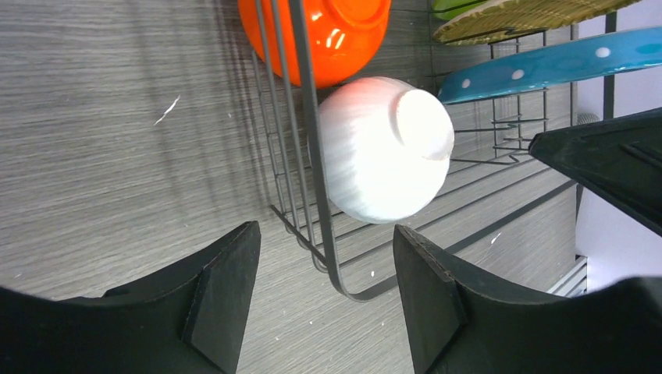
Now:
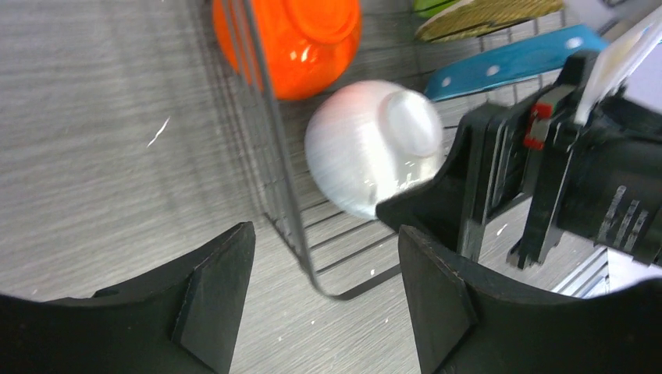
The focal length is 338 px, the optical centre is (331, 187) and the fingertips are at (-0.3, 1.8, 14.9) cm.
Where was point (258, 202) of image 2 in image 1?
[265, 194]
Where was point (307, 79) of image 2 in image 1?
[328, 67]
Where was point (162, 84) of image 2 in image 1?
[175, 59]
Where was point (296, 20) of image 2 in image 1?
[328, 2]
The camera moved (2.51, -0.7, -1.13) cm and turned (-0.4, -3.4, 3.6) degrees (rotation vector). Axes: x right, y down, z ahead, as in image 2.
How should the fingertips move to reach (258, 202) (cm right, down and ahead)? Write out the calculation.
Same point in image 1: (265, 194)
Lens distortion: small
Corrected for the turn = (265, 194) rotated by (0.4, 3.4, -3.6) degrees = (286, 195)
Shift in x = 286 - 258 = 28 px
Pixels from centre = 286 - 331 = -45 px
Depth = (focal length * move right - pixels from centre * move ahead) / shift = (338 * 2.51 - (-45) * (-1.13)) / 28 = (848.38 - 50.85) / 28 = 797.53 / 28 = 28.5 cm
Right of the camera = (x - centre x) * depth / focal length = (258 - 331) * 28.5 / 338 = -6.2 cm
Down from the camera = (y - centre y) * depth / focal length = (202 - 187) * 28.5 / 338 = 1.3 cm
Offset = (right, down, depth) - fingertips = (-6.2, 1.3, 28.5) - (-0.3, 1.8, 14.9) = (-5.9, -0.5, 13.6) cm
Between the fingers? no
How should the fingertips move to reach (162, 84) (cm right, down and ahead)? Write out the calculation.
Same point in image 1: (175, 59)
Lens distortion: small
Corrected for the turn = (175, 59) rotated by (0.4, 3.4, -3.6) degrees = (191, 69)
Shift in x = 191 - 162 = 29 px
Pixels from centre = 191 - 331 = -140 px
Depth = (focal length * move right - pixels from centre * move ahead) / shift = (338 * 2.51 - (-140) * (-1.13)) / 29 = (848.38 - 158.2) / 29 = 690.18 / 29 = 23.8 cm
Right of the camera = (x - centre x) * depth / focal length = (162 - 331) * 23.8 / 338 = -11.9 cm
Down from the camera = (y - centre y) * depth / focal length = (84 - 187) * 23.8 / 338 = -7.3 cm
Offset = (right, down, depth) - fingertips = (-11.9, -7.3, 23.8) - (-0.3, 1.8, 14.9) = (-11.6, -9.1, 8.9) cm
Between the fingers? no
